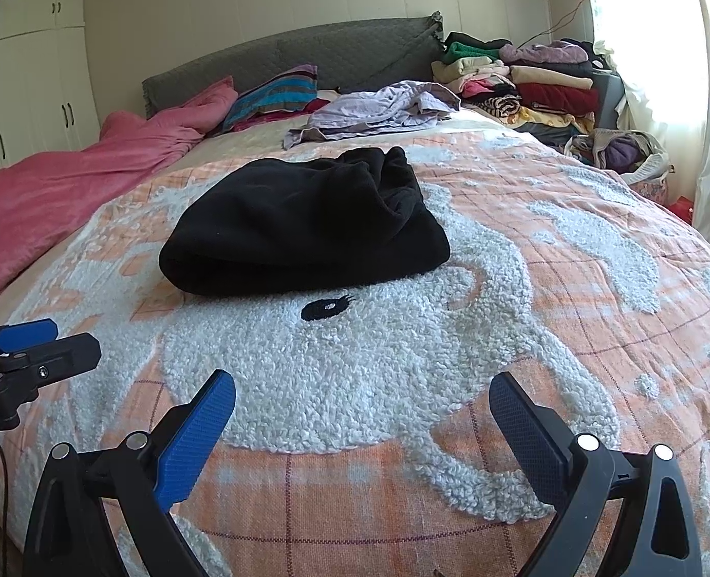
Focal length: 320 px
does the spot at column 320, row 278 sit further than 10 centimeters away from the lens
a. Yes
b. No
Answer:
a. Yes
I want the depth gap: how far behind the spot at column 257, row 319 is the spot at column 358, row 124?
a. 54.1 centimeters
b. 36.8 centimeters
c. 25.1 centimeters
d. 17.1 centimeters
Answer:
a. 54.1 centimeters
Guess how far the spot at column 478, row 272 is from the lens.
a. 18.8 centimeters
b. 39.2 centimeters
Answer:
a. 18.8 centimeters
What's the depth to the spot at column 399, row 160?
a. 19.2 centimeters
b. 12.3 centimeters
c. 7.8 centimeters
d. 29.9 centimeters
Answer:
d. 29.9 centimeters
What distance is the spot at column 534, row 50 from the camera at?
a. 117.1 centimeters
b. 60.1 centimeters
Answer:
a. 117.1 centimeters
